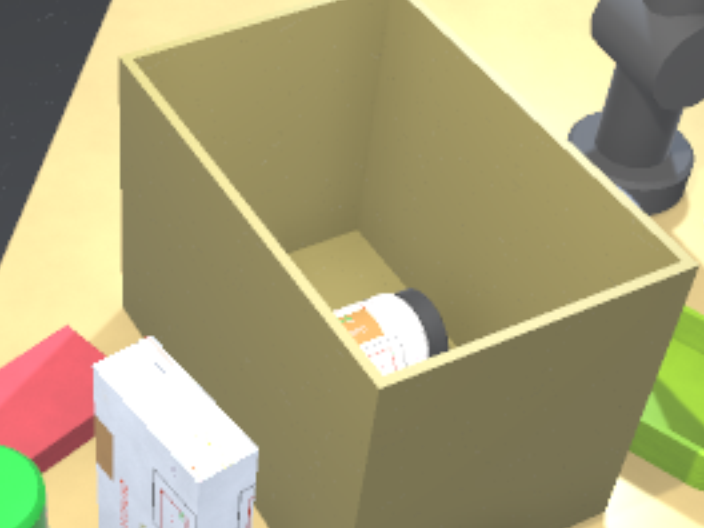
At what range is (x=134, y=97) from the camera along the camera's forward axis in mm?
897

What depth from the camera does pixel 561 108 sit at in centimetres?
126.6

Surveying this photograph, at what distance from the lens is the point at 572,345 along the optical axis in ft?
2.617

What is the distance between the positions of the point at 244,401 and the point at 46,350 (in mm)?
167

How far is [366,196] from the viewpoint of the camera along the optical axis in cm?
110.0

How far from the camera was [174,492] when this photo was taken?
2.532 feet

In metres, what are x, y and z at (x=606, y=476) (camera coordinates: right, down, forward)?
(0.156, 0.131, 0.929)

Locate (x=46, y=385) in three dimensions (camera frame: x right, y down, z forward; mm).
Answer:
(-201, 80, 959)

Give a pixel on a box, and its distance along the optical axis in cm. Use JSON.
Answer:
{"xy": [36, 401], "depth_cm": 94.9}

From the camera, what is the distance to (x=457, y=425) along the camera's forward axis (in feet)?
2.592

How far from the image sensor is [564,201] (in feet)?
2.918

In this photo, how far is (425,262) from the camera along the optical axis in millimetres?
1054
